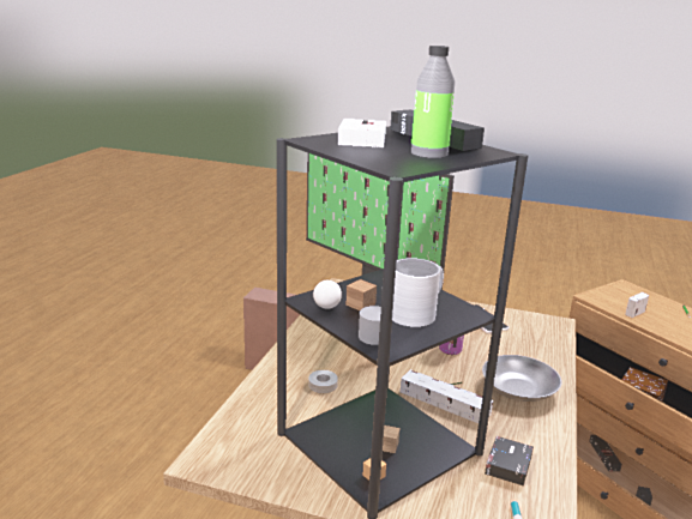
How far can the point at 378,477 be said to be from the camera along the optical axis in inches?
42.20

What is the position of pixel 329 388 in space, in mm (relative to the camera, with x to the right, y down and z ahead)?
(-38, 290, 1449)

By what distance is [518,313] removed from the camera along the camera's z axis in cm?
185.2

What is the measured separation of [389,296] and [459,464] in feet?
1.586

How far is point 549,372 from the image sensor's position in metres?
1.511

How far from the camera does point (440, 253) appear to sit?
160.8cm

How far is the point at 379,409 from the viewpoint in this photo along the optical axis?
3.340 feet

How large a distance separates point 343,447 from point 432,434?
18.7 centimetres

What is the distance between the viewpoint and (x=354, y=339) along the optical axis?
106.7 cm

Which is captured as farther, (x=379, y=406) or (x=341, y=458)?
(x=341, y=458)

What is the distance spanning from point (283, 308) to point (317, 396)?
1.076ft

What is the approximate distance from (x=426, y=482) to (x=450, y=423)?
19.9 cm

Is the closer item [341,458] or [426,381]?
[341,458]

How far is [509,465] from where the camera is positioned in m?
1.207

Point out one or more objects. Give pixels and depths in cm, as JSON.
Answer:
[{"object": "cylinder", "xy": [369, 325], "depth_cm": 104.3}, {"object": "box", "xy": [443, 396], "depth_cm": 139.8}]

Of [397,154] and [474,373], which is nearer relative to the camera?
[397,154]

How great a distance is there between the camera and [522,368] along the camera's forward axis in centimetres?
154.8

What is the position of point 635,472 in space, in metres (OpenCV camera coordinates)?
(1.124, 0.830, 2.508)
